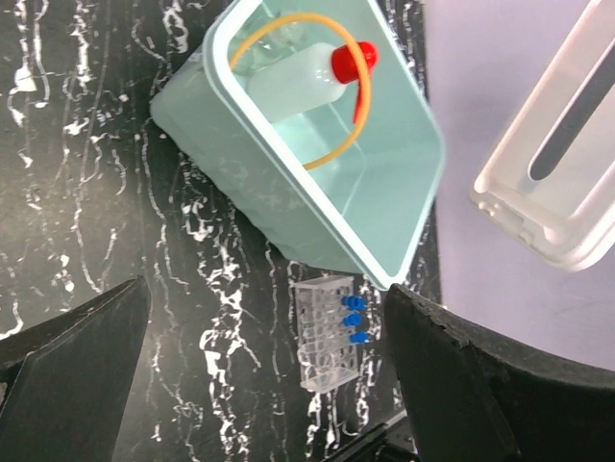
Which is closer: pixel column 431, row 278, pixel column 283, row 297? pixel column 283, row 297
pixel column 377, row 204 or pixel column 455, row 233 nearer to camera pixel column 377, row 204
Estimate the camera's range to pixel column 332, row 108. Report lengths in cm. ~51.4 centimeters
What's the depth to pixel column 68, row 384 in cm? ~8.4 centimeters
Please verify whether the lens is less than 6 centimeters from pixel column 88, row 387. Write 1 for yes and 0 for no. 0
